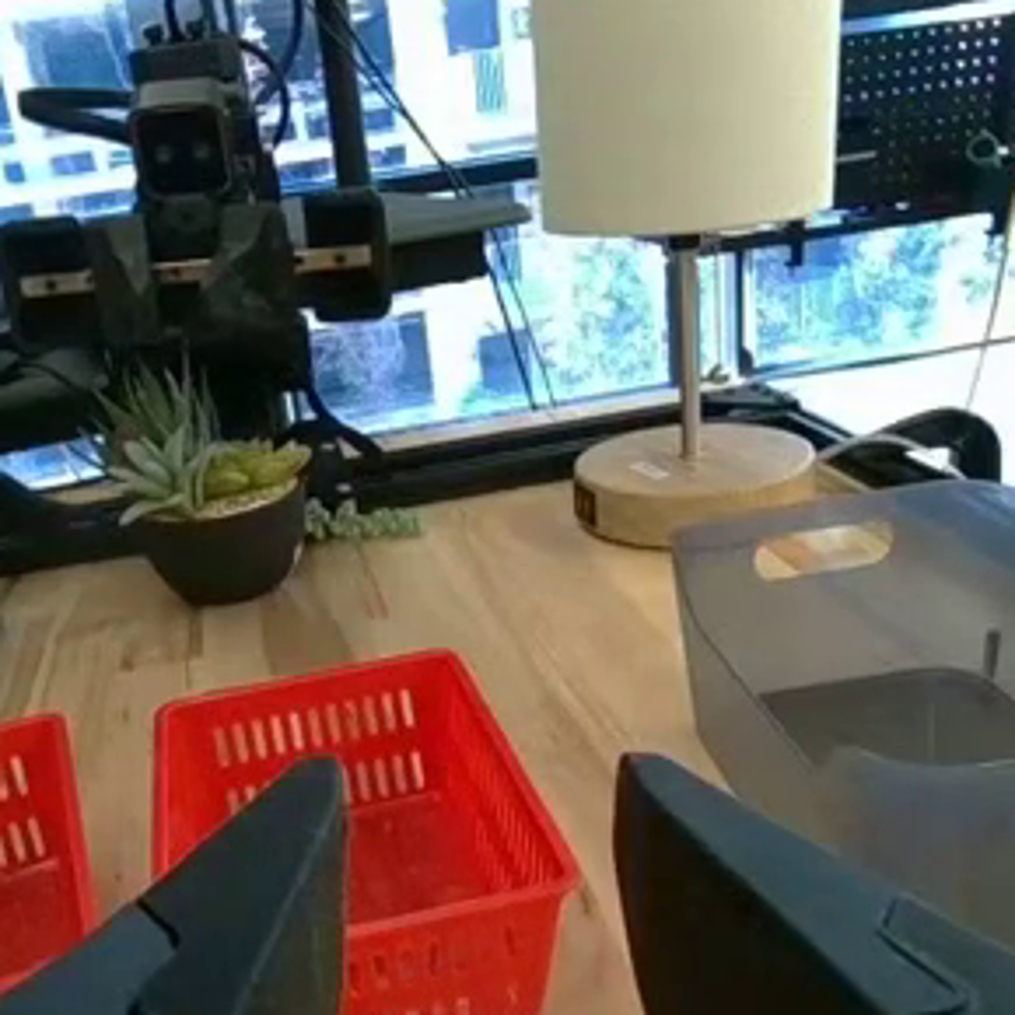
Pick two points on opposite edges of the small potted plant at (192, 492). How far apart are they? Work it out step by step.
Real span ≈ 12.7 cm
Opposite edges: (103, 440), (300, 556)
Apparent span = √((300 − 103)² + (556 − 440)²) = 229 px
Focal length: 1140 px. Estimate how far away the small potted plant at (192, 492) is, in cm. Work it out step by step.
Distance = focal length × real span ÷ apparent span = 1140 × 12.7 ÷ 229 = 63.2 cm
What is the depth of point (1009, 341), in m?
3.45
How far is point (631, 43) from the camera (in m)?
0.54
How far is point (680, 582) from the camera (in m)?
0.43
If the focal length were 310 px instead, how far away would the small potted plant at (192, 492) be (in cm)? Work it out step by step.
Distance = focal length × real span ÷ apparent span = 310 × 12.7 ÷ 229 = 17.2 cm
